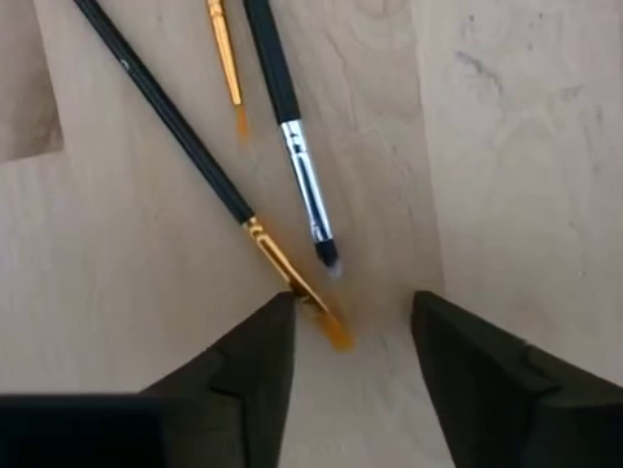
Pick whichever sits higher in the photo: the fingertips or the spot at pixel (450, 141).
In the photo, the spot at pixel (450, 141) appears higher than the fingertips.
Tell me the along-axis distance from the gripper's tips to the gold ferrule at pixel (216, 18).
That'd be 1.4 cm.
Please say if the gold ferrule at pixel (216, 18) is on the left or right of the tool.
Left for the gold ferrule at pixel (216, 18).
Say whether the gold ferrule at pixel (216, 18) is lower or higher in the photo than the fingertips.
The gold ferrule at pixel (216, 18) is higher in the photo.
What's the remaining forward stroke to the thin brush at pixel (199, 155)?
Estimated 0.7 cm.
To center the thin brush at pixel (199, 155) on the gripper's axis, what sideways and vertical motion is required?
Shift 3.8 cm left and 3.8 cm up.
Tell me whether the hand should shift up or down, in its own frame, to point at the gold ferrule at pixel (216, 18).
Move the gripper up.
